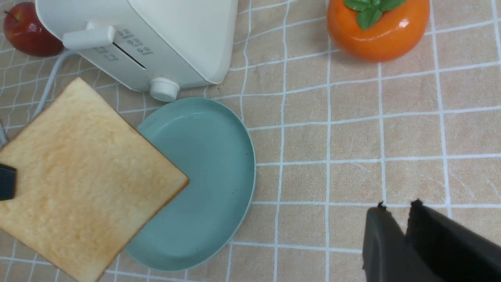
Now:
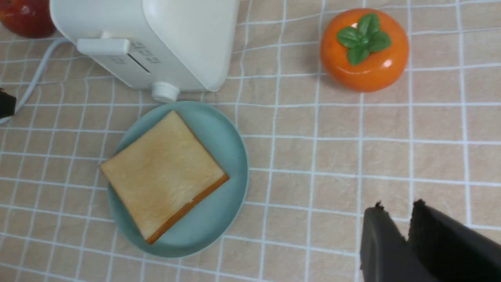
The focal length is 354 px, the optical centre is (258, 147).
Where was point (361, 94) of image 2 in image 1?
[379, 67]
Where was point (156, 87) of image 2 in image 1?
[154, 84]
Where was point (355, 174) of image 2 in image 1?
[378, 158]
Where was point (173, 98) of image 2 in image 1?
[172, 94]
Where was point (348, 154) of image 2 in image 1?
[368, 136]
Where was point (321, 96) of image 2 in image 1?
[333, 75]
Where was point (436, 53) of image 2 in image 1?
[462, 11]
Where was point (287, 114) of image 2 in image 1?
[296, 100]
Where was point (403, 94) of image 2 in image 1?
[427, 61]
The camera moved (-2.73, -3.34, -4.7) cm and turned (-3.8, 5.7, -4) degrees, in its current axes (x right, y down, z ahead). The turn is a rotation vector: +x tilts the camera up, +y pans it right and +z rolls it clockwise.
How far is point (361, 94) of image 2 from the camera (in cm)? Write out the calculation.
In image 1: (379, 67)
Lens distortion: small
With the camera's turn undone = (379, 67) rotated by (3.8, -5.7, 4) degrees = (348, 52)
Disparity in y = 52 - 94 = -42 px
Pixels from centre = 52 - 147 = -95 px
Depth = (focal length * move down - pixels from centre * move ahead) / disparity = (354 * (-3.34) - (-95) * (-4.7)) / (-42) = (-1182.36 - 446.5) / (-42) = -1628.86 / (-42) = 38.8 cm
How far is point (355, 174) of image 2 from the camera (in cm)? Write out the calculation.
In image 1: (378, 158)
Lens distortion: small
With the camera's turn undone = (378, 158) rotated by (3.8, -5.7, 4) degrees = (340, 141)
Disparity in y = 141 - 174 = -33 px
Pixels from centre = 141 - 147 = -6 px
Depth = (focal length * move down - pixels from centre * move ahead) / disparity = (354 * (-3.34) - (-6) * (-4.7)) / (-33) = (-1182.36 - 28.2) / (-33) = -1210.56 / (-33) = 36.7 cm
